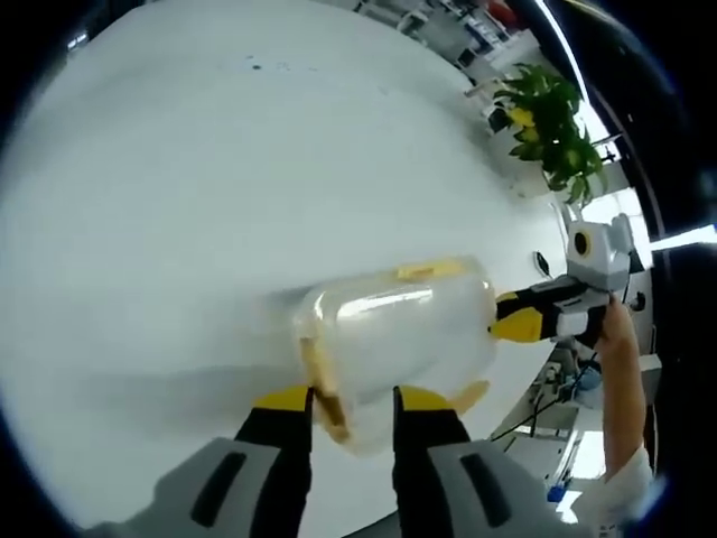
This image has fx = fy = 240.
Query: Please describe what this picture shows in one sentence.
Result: A wide-angle view from a gripper shows a clear container with yellow latches above a white surface, with a second gripper held by a person at the right and a leafy plant in the background.
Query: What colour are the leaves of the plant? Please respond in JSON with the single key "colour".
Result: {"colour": "green"}
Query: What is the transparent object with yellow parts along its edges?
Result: A clear container with latches
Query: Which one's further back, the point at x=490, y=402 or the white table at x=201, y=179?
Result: The point at x=490, y=402 is the farther one.
